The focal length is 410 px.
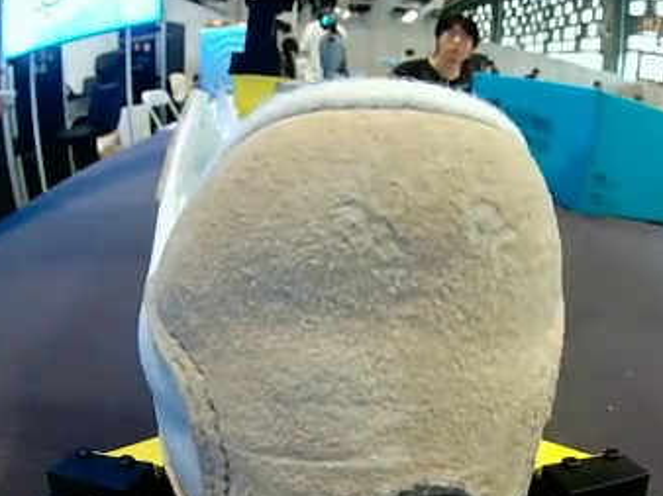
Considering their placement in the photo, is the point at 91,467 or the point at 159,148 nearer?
the point at 91,467

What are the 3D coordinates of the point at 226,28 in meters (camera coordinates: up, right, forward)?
(1.764, -0.846, 2.897)

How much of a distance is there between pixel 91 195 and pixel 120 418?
0.370m

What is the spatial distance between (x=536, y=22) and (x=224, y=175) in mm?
7444

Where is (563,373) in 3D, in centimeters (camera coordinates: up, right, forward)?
(-5.9, 11.1, 16.9)

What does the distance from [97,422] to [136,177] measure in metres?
0.416

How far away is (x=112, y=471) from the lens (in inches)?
2.65

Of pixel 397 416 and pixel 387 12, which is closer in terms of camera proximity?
pixel 397 416

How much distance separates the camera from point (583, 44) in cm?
489.7

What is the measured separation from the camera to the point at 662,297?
0.232m

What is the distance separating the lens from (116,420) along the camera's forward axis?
0.138 m

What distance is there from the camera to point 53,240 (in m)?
0.306

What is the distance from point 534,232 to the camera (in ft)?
0.189

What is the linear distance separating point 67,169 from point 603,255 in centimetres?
313.9

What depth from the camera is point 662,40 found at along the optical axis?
391.6 cm

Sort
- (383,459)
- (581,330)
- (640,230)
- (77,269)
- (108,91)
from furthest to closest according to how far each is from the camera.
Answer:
(108,91)
(640,230)
(77,269)
(581,330)
(383,459)

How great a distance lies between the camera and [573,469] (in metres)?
0.065

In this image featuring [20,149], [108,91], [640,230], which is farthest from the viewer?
[108,91]

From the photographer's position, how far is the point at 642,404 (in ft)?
0.468

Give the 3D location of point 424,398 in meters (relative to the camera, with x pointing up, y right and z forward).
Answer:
(-0.021, 0.013, 0.053)

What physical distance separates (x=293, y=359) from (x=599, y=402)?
6.56 inches

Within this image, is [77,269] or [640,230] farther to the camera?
[640,230]

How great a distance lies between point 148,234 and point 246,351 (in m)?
0.292
